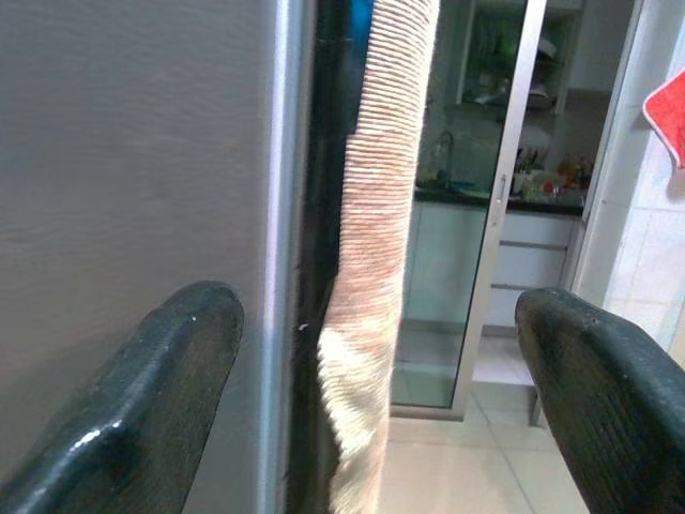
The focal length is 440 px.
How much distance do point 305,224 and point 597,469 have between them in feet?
0.308

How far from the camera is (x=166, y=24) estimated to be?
0.375 ft

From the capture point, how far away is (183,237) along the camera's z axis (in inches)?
5.18

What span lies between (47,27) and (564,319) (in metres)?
0.142

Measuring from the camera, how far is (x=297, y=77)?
12.2 cm

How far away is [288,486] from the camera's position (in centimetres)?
16.0

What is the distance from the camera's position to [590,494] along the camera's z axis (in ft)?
0.236

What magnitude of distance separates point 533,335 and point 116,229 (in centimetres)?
11.7

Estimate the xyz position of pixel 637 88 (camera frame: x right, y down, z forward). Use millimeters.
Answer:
(753, -446, 1116)

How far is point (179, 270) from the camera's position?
135 millimetres

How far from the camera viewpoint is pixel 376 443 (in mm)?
165

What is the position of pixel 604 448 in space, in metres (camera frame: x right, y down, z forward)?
(0.040, 0.029, 0.068)

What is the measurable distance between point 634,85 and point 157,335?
1397mm

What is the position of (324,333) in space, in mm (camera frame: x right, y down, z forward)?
(-7, 24, 146)

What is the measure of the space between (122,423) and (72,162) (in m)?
0.096

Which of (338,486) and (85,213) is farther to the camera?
(338,486)

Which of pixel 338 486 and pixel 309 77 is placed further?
pixel 338 486

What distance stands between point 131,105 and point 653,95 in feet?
4.154

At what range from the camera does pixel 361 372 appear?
0.503 feet

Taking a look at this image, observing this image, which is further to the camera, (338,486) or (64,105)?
(338,486)

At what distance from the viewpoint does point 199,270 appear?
135mm
